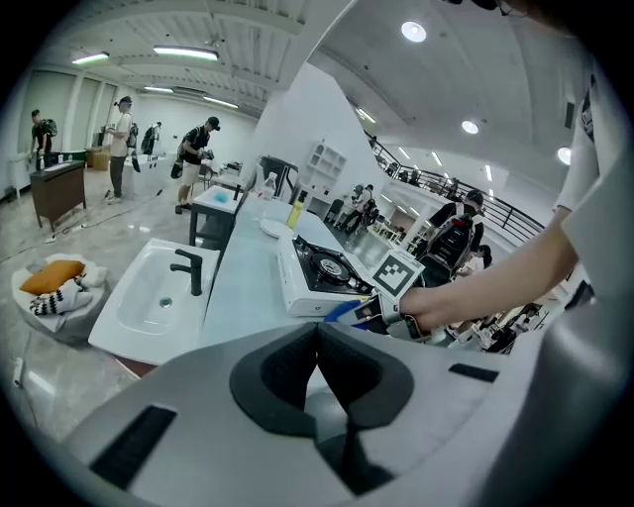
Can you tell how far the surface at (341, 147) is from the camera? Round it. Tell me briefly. Approximately 3.4 m.
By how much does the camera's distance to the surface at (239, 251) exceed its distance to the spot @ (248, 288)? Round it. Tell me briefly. The gap is 0.1 m.
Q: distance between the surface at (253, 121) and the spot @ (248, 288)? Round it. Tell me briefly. Roughly 6.0 m in a straight line.
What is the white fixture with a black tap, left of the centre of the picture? It is a sink.
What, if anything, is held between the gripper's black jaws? The gripper's jaws are not holding anything.
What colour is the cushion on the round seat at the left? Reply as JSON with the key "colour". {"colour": "orange"}
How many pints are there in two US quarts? There are four pints in two US quarts.
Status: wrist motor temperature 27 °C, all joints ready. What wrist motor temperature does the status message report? 27 °C
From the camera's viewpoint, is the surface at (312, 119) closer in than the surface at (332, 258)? no
